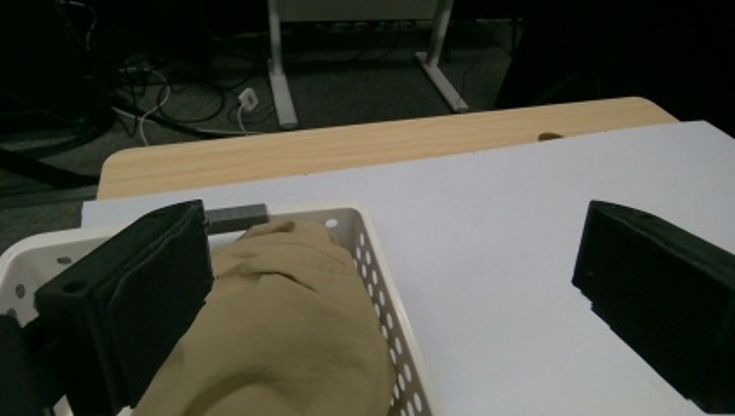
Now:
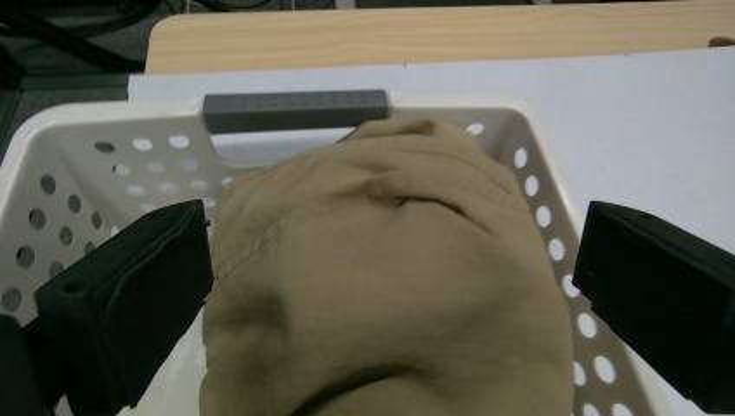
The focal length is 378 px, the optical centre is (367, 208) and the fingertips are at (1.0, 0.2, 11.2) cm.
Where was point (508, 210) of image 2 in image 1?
[338, 275]
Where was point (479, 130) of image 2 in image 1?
[334, 223]
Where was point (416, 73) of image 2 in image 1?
[314, 180]
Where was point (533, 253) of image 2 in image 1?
[352, 301]
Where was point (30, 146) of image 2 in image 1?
[10, 265]
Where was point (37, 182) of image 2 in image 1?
[13, 290]
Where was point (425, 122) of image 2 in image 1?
[289, 223]
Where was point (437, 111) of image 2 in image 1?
[302, 214]
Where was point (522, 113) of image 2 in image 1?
[358, 210]
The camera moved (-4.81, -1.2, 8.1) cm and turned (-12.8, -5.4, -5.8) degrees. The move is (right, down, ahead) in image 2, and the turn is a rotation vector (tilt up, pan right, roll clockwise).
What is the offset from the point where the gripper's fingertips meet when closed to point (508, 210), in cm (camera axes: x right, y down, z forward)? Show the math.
In image 1: (338, 275)
Lens distortion: small
Corrected for the turn = (338, 275) rotated by (12.8, 5.4, 5.8) degrees = (372, 188)
Disparity in x = 372 - 508 = -136 px
Pixels from centre = 372 - 367 = 5 px
Depth = (focal length * move right - pixels from centre * move ahead) / disparity = (378 * (-4.81) - 5 * 8.1) / (-136) = (-1818.18 - 40.5) / (-136) = -1858.68 / (-136) = 13.7 cm
Right of the camera = (x - centre x) * depth / focal length = (508 - 367) * 13.7 / 378 = 5.1 cm
Down from the camera = (y - centre y) * depth / focal length = (210 - 208) * 13.7 / 378 = 0.1 cm
Offset = (right, down, depth) - fingertips = (5.1, 0.1, 13.7) - (1.0, 0.2, 11.2) = (4.1, -0.1, 2.5) cm
If I closed now, would that point be between the fingertips? no
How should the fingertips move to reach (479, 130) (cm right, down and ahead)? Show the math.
In image 1: (334, 223)
Lens distortion: small
Corrected for the turn = (334, 223) rotated by (12.8, 5.4, 5.8) degrees = (373, 136)
Disparity in x = 373 - 479 = -106 px
Pixels from centre = 373 - 367 = 6 px
Depth = (focal length * move right - pixels from centre * move ahead) / disparity = (378 * (-4.81) - 6 * 8.1) / (-106) = (-1818.18 - 48.6) / (-106) = -1866.78 / (-106) = 17.6 cm
Right of the camera = (x - centre x) * depth / focal length = (479 - 367) * 17.6 / 378 = 5.2 cm
Down from the camera = (y - centre y) * depth / focal length = (130 - 208) * 17.6 / 378 = -3.6 cm
Offset = (right, down, depth) - fingertips = (5.2, -3.6, 17.6) - (1.0, 0.2, 11.2) = (4.2, -3.8, 6.4) cm
If I closed now, would that point be between the fingertips? no
